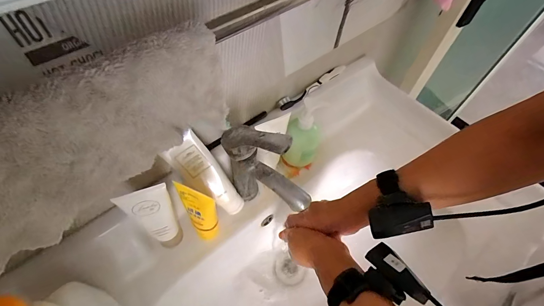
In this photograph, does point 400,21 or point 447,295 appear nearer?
point 447,295

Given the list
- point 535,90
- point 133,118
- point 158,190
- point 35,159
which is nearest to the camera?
point 35,159

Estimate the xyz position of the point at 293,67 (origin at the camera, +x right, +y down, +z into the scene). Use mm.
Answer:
(37, -148, 495)

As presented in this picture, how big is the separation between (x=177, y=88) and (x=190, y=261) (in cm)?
34.0

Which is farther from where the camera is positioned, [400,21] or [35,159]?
[400,21]

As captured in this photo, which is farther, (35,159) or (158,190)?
(158,190)

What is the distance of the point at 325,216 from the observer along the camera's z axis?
0.413 meters

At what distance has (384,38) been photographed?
72.6 centimetres

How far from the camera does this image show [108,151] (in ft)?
0.702

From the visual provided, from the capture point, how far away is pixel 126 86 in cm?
19.9

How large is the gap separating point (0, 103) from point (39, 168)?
4.3 cm

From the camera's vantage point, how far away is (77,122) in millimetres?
188

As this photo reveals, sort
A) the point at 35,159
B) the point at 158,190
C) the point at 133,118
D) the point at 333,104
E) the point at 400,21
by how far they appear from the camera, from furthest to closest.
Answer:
the point at 400,21 > the point at 333,104 > the point at 158,190 > the point at 133,118 > the point at 35,159

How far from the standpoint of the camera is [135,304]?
41.4 cm

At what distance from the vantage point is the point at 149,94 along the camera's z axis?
8.34 inches

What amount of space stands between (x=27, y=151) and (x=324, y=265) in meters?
0.336

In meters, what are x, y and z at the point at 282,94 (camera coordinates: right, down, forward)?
(0.019, -0.110, 0.539)

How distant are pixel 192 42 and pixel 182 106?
0.193 feet

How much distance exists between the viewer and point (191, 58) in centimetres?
21.8

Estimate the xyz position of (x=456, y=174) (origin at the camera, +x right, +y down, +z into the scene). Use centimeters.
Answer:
(21.1, 2.5, 32.7)

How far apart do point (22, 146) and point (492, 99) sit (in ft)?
9.242

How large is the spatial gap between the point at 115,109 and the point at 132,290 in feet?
1.084

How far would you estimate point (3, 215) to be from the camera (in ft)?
0.604
